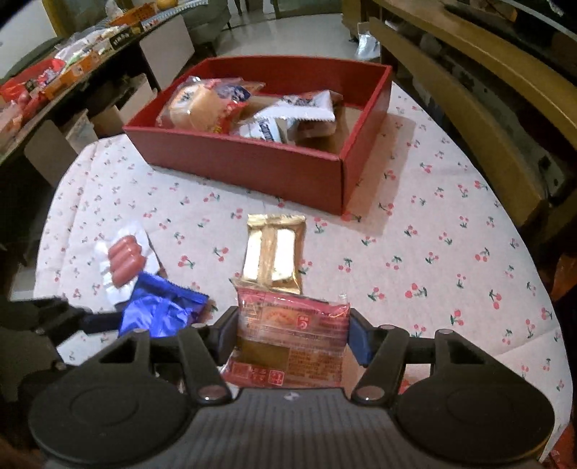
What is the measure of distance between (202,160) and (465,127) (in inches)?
12.98

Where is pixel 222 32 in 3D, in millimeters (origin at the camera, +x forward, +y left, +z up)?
(1739, 611, 1925)

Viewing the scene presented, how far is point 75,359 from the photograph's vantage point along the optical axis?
0.652 feet

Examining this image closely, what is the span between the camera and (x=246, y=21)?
189.5 cm

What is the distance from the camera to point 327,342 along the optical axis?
0.123 m

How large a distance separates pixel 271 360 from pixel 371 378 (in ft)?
0.232

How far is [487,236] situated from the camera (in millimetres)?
208

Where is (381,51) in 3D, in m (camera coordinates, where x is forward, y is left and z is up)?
(0.621, -0.272, 0.606)

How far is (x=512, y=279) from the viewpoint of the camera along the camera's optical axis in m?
0.184

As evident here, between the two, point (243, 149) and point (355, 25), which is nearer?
point (243, 149)

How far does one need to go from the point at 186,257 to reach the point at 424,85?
0.454m

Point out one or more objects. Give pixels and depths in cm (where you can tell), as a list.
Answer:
- dark side table [118,71]: 67.9 cm
- sausage pack [124,257]: 23.3 cm
- wooden chair [469,90]
- gold packet [274,252]
- red box [252,162]: 22.6 cm
- red clear-wrapped pastry packet [292,339]

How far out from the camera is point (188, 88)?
0.812ft

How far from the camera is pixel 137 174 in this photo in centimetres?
31.8

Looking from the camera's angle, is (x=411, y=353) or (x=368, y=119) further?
(x=368, y=119)

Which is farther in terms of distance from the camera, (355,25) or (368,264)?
(355,25)

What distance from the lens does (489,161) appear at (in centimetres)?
23.9

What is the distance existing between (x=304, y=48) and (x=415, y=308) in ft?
4.987
